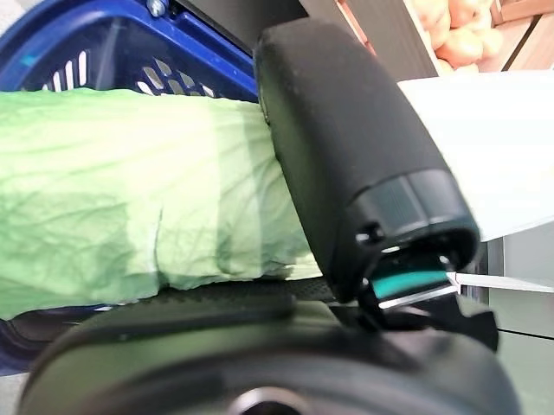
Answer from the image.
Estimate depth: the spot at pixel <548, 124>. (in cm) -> 9.9 centimetres
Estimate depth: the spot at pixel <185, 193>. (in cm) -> 8.1 centimetres
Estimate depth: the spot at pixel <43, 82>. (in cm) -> 21.0 centimetres
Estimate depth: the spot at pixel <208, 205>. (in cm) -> 8.1 centimetres
